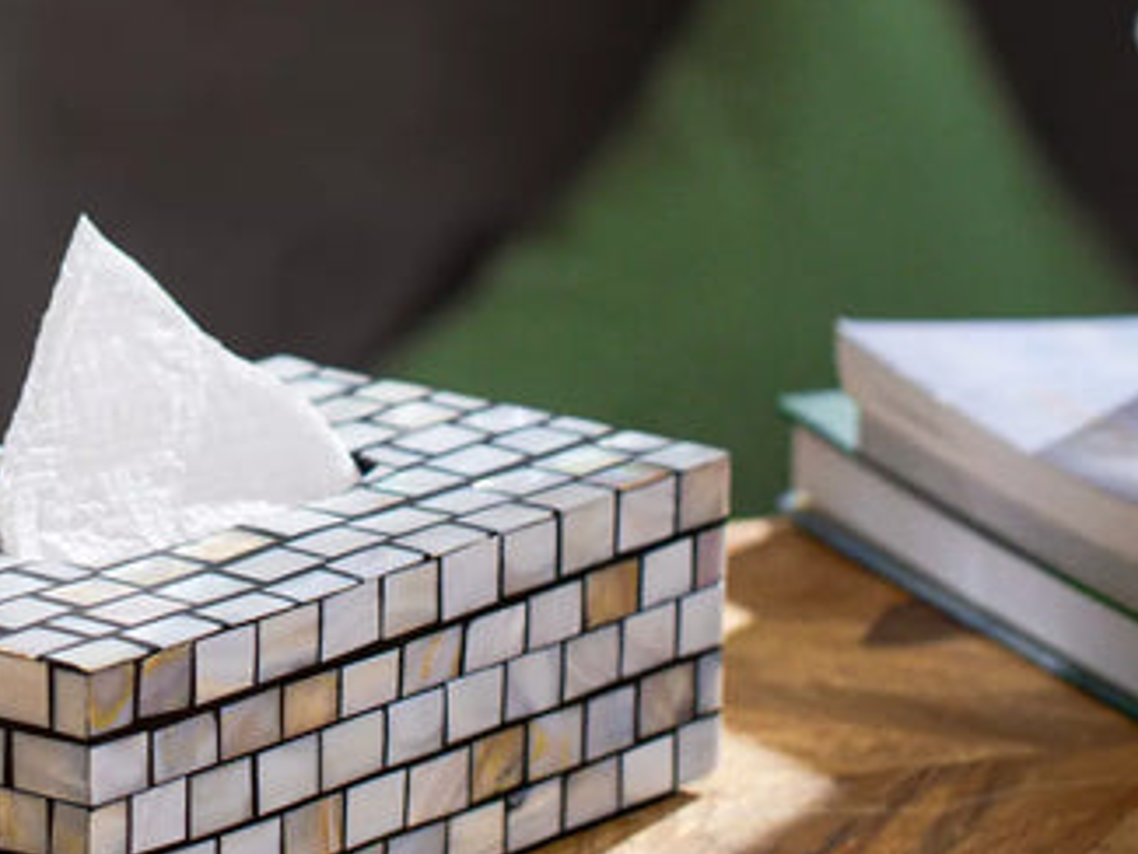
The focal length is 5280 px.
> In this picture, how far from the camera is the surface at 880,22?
about 208 centimetres
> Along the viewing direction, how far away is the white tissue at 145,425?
about 127 centimetres
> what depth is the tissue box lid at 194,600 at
about 122 centimetres
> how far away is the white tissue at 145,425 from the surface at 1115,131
about 107 centimetres
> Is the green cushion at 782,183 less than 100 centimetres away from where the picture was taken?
no
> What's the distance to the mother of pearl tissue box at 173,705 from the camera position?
about 119 centimetres
